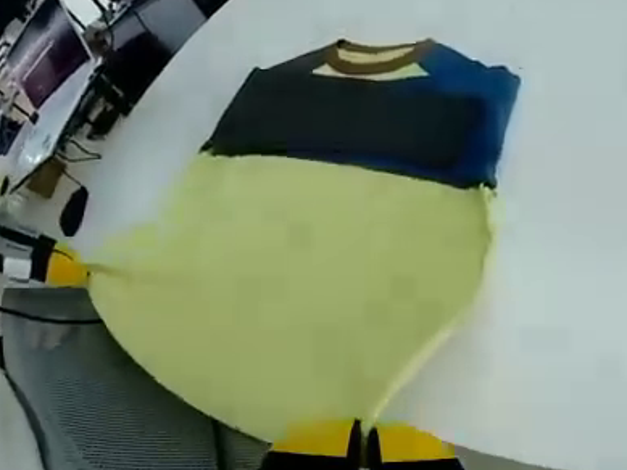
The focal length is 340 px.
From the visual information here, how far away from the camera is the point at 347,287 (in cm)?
24.3

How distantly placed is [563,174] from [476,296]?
0.13 metres

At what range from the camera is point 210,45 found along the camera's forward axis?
599 millimetres

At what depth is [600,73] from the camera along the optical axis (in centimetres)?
24.0

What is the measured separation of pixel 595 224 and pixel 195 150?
1.483 feet

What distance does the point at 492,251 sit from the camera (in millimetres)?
219

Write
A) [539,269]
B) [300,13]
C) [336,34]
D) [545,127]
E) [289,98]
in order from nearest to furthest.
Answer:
[539,269] < [545,127] < [289,98] < [336,34] < [300,13]

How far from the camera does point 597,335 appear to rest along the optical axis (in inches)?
6.43

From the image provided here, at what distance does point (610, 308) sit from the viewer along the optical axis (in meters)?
0.17

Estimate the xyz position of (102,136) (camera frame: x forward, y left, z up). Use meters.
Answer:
(2.675, 2.017, 0.968)

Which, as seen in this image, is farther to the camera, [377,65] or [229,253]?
[377,65]

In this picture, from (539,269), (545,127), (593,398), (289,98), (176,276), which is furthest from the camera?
(289,98)

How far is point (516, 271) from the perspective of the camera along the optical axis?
20.8 centimetres

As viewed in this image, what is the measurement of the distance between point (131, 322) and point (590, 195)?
1.373ft

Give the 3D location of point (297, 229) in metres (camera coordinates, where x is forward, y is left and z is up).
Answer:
(0.290, 0.014, 0.005)

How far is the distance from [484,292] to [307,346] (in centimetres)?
13.1

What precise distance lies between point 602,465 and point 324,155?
1.147 feet

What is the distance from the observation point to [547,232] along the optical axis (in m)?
0.21

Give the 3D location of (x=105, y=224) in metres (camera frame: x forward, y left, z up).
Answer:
(0.469, 0.333, 0.024)

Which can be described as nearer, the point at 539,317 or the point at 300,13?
the point at 539,317

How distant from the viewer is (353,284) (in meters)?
0.24

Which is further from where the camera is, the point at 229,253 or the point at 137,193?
the point at 137,193

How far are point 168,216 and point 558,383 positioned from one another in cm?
41.6
